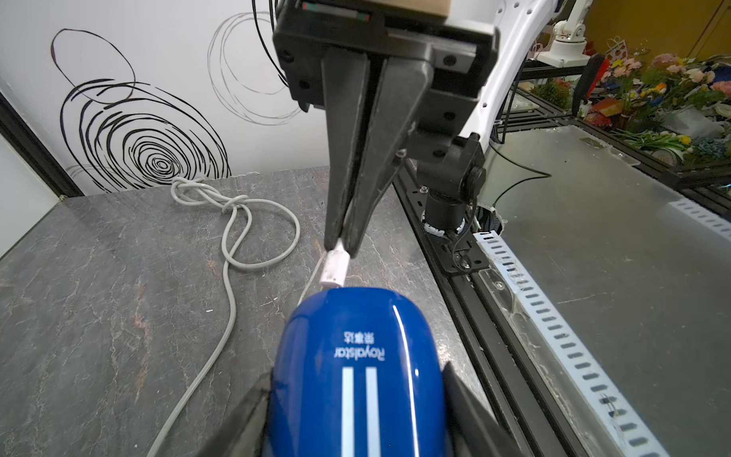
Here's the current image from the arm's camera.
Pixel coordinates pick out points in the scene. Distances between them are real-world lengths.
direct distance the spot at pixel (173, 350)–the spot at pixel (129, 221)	12.6 inches
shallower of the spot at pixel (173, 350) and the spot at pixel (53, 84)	the spot at pixel (173, 350)
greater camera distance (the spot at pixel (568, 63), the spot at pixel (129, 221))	the spot at pixel (568, 63)
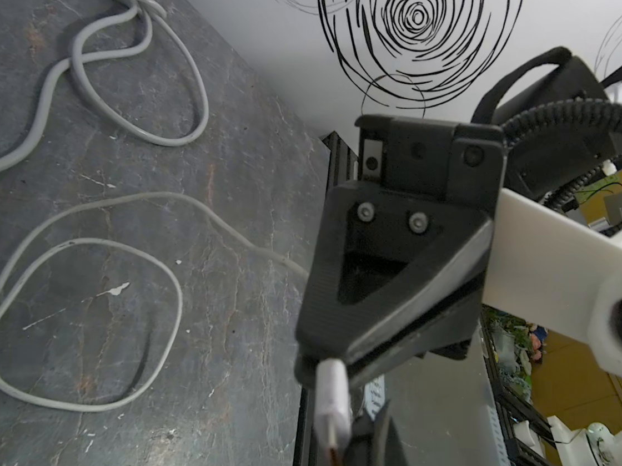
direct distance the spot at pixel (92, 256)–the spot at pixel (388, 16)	20.2 inches
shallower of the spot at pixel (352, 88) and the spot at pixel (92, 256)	the spot at pixel (92, 256)
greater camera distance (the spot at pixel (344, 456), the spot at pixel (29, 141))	the spot at pixel (29, 141)
